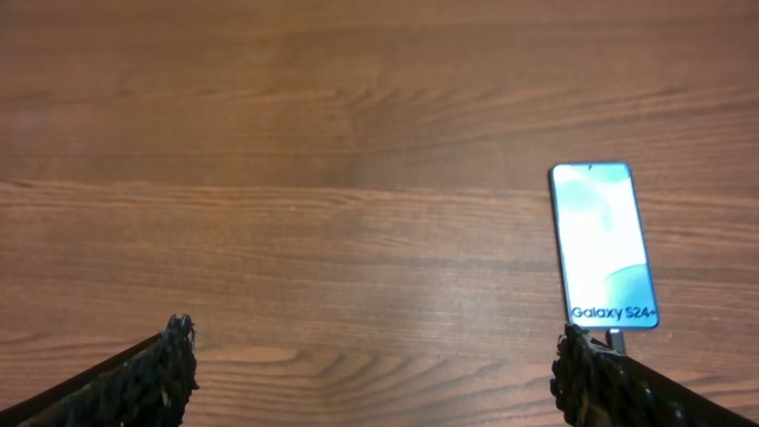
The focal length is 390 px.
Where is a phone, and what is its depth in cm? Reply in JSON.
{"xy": [610, 294], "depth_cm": 34.1}
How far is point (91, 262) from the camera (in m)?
0.40
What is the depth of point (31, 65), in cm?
49.4
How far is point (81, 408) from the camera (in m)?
0.06
